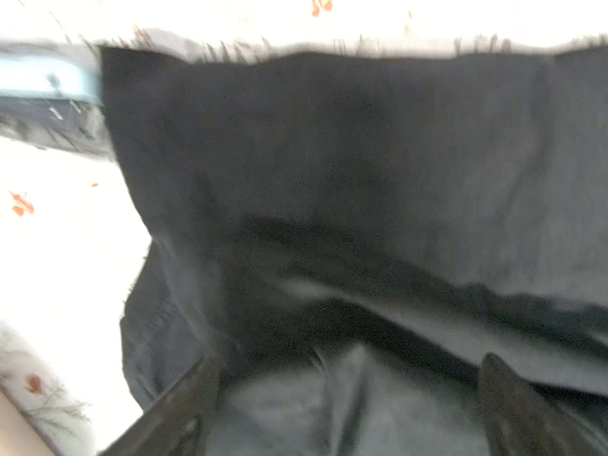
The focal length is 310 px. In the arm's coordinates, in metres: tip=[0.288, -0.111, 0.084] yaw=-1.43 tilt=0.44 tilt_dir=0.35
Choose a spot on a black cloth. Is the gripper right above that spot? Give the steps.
Black cloth: pixel (396, 217)
Going straight down, the gripper lands at: (353, 313)
Gap right in the image: about 0.021 m
Gap up in the image: about 0.039 m
Image right, in the arm's axes = (cos(yaw), sin(yaw)) = (cos(-1.43), sin(-1.43)) = (0.140, -0.990)
Image up, in the arm's axes = (-sin(yaw), cos(yaw)) = (0.990, 0.140)
Move = gap right * image right + gap up * image up = 0.021 * (0.140, -0.990) + 0.039 * (0.990, 0.140) = (0.042, -0.015) m
Goal = tip + move = (0.288, -0.111) + (0.042, -0.015) = (0.330, -0.126) m
Distance to move = sqrt(0.042^2 + (-0.015)^2) = 0.045 m
Lined up (within 0.02 m)? 0.045 >= 0.02, so no
